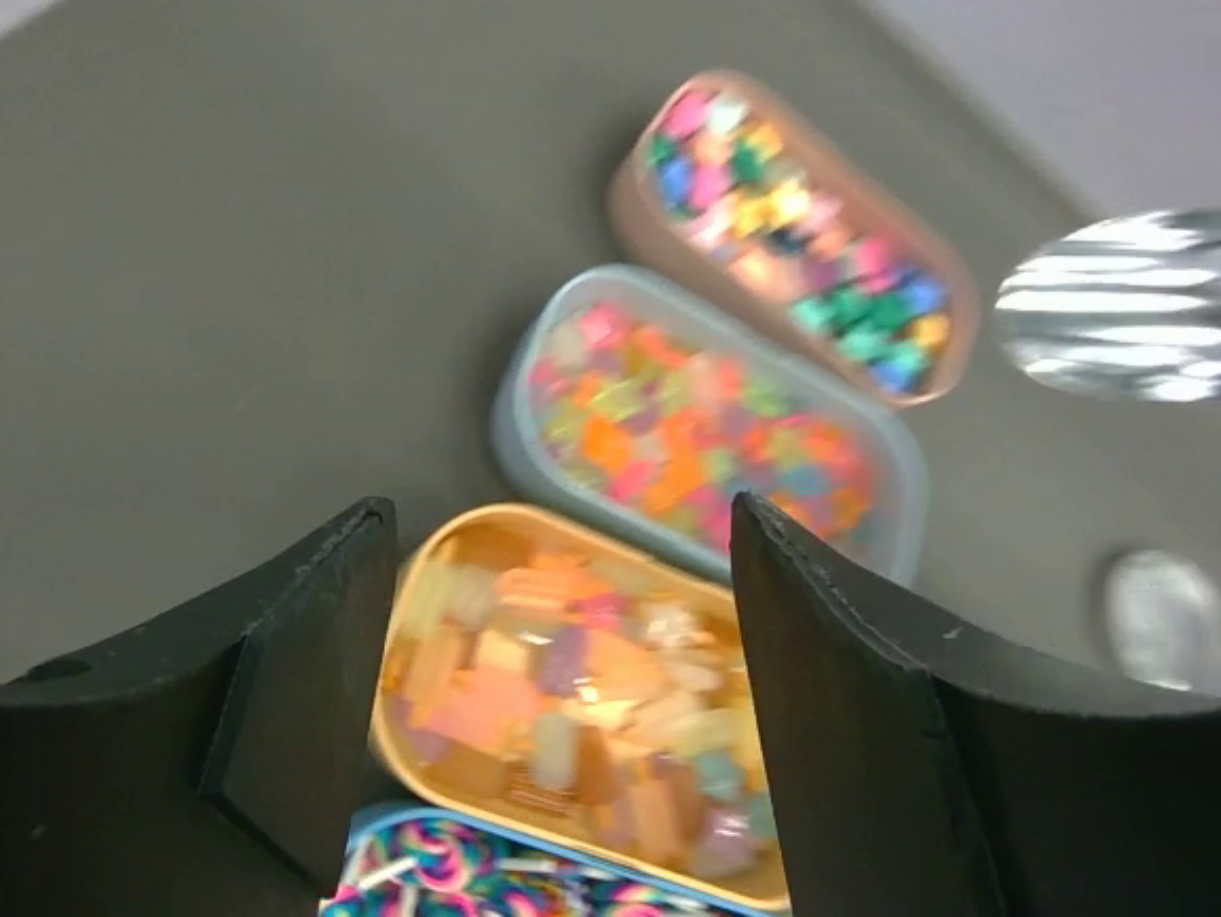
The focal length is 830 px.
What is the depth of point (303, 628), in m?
0.096
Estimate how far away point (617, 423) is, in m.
0.351
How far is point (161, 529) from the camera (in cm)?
29.0
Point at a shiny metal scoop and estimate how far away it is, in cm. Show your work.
Position in the image: (1110, 313)
Opposite edges: (1107, 220), (1107, 398)
Span in the image = 398 - 220 = 178 px
Physical span ≈ 5.7 cm
Distance = focal length × physical span / span in the image = 830 × 5.7 / 178 = 26.6 cm
